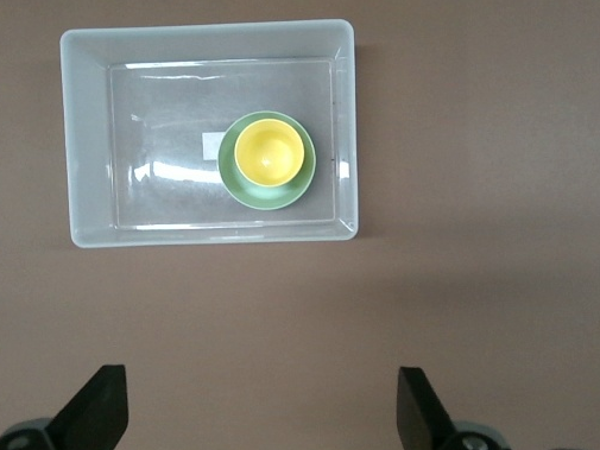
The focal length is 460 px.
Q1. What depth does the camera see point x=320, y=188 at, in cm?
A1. About 61.0 cm.

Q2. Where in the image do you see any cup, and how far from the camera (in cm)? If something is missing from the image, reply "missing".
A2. x=270, y=152, 55.6 cm

